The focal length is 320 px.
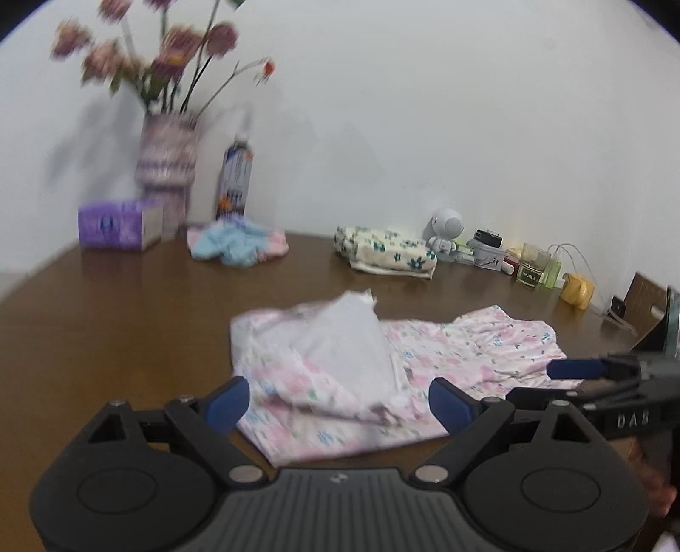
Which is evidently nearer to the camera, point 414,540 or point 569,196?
point 414,540

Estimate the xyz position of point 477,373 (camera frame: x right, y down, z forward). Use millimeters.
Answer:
(133, 64, 279)

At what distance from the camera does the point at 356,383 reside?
22.1cm

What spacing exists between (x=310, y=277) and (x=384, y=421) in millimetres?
295

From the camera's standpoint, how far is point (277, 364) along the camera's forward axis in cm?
20.7

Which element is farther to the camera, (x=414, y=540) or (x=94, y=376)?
(x=94, y=376)

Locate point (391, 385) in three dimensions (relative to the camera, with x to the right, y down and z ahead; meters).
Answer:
(0.039, 0.058, 0.229)

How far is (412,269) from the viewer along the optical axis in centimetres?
57.1

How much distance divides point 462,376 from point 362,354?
10.3 centimetres

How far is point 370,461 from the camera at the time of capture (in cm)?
18.8

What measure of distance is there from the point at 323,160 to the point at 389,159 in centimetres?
16.5

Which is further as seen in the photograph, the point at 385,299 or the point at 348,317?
the point at 385,299

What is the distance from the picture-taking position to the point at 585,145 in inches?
31.39

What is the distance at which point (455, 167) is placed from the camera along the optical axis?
29.81 inches

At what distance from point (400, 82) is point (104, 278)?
2.470 ft

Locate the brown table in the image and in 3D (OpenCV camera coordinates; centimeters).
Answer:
(106,323), at (-23.4, 1.6, 25.4)

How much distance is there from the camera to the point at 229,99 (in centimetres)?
56.4

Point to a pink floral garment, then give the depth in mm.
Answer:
[446,353], 318 mm

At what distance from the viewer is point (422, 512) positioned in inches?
1.93
